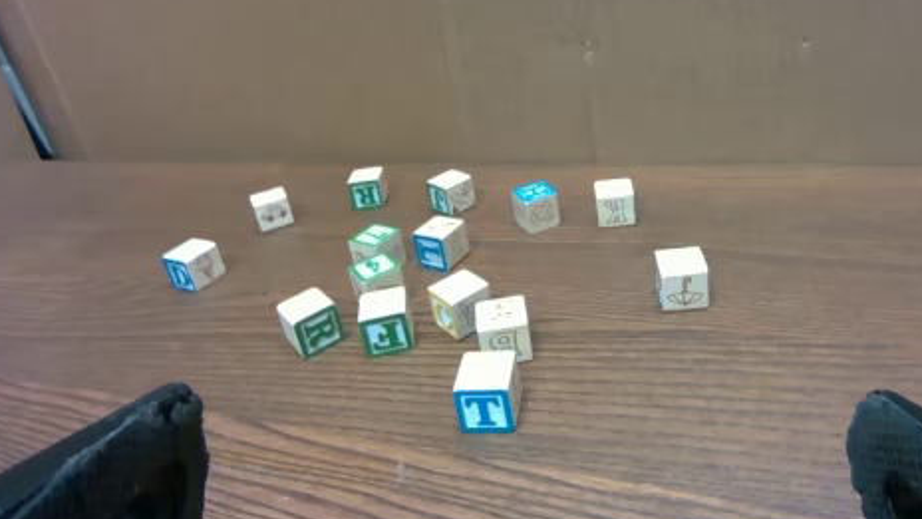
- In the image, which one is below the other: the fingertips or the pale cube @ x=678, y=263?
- In the image, the fingertips are below the pale cube @ x=678, y=263.
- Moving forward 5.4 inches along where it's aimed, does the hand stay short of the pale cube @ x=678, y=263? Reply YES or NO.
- YES
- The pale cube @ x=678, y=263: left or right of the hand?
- Pretty sure it's right.
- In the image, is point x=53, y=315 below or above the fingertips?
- In the image, point x=53, y=315 is above the fingertips.
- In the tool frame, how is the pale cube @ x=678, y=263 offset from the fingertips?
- Shift 3.3 inches right, 5.7 inches down and 11.1 inches forward.
